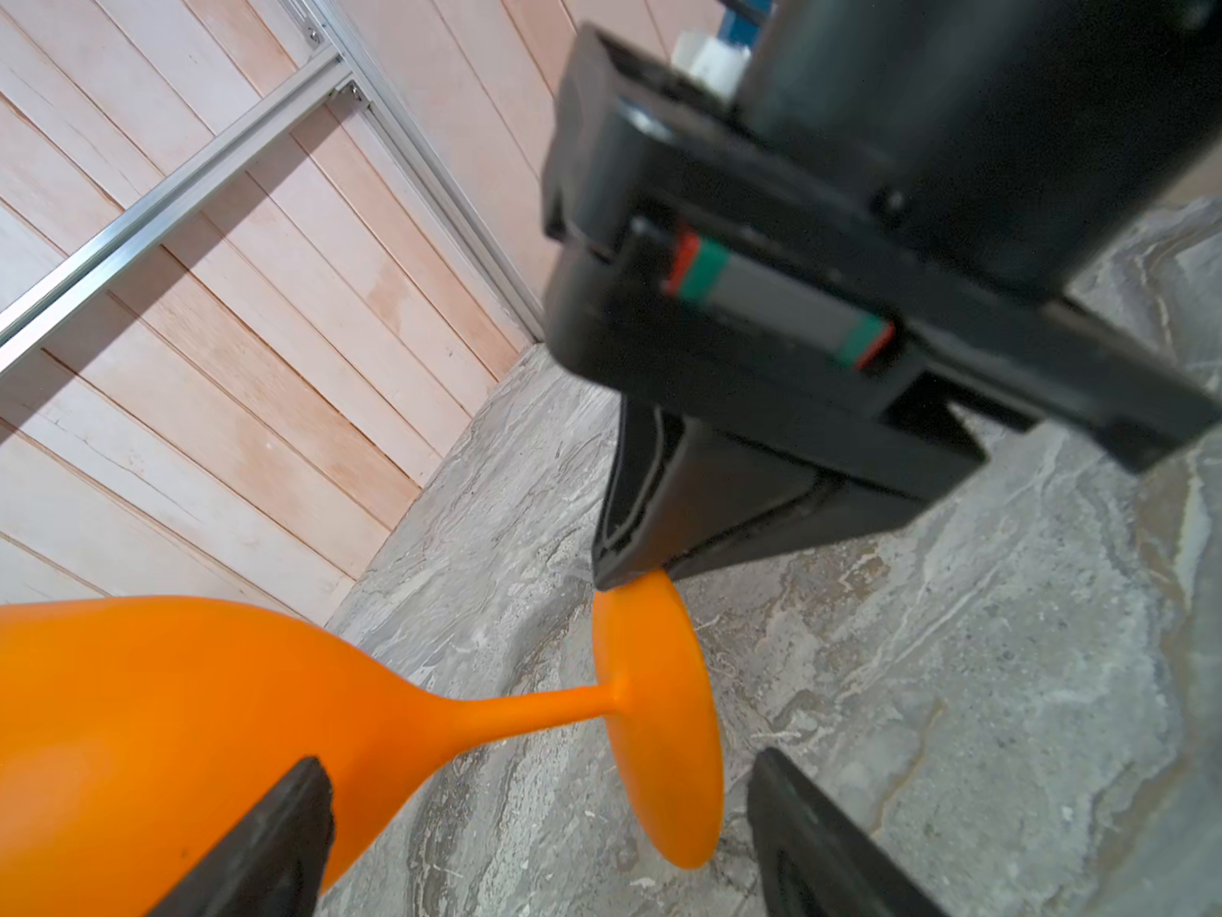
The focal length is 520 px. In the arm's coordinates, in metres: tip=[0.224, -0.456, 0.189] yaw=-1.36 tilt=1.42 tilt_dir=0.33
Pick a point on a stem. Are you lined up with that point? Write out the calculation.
Stem: pixel (534, 709)
Spot straight below the gripper: below the image
Offset right in the image: about -0.011 m
Offset up in the image: about 0.021 m
Image right, in the arm's axes = (cos(yaw), sin(yaw)) = (cos(-1.36), sin(-1.36)) = (0.209, -0.978)
Image up, in the arm's axes = (-sin(yaw), cos(yaw)) = (0.978, 0.209)
Move = offset right * image right + offset up * image up = -0.011 * (0.209, -0.978) + 0.021 * (0.978, 0.209) = (0.018, 0.015) m
Goal = tip + move = (0.224, -0.456) + (0.018, 0.015) = (0.242, -0.441) m
Distance to move = sqrt(0.018^2 + 0.015^2) = 0.023 m
Lined up (within 0.02 m)? 0.023 >= 0.02, so no
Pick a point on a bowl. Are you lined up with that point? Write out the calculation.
Bowl: pixel (48, 729)
Spot straight below the gripper: below the image
Offset right in the image: about -0.052 m
Offset up in the image: about -0.001 m
Image right, in the arm's axes = (cos(yaw), sin(yaw)) = (cos(-1.36), sin(-1.36)) = (0.209, -0.978)
Image up, in the arm's axes = (-sin(yaw), cos(yaw)) = (0.978, 0.209)
Move = offset right * image right + offset up * image up = -0.052 * (0.209, -0.978) + (-0.001) * (0.978, 0.209) = (-0.012, 0.051) m
Goal = tip + move = (0.224, -0.456) + (-0.012, 0.051) = (0.212, -0.405) m
Distance to move = sqrt((-0.012)^2 + 0.051^2) = 0.052 m
Lined up (within 0.02 m)? 0.052 >= 0.02, so no
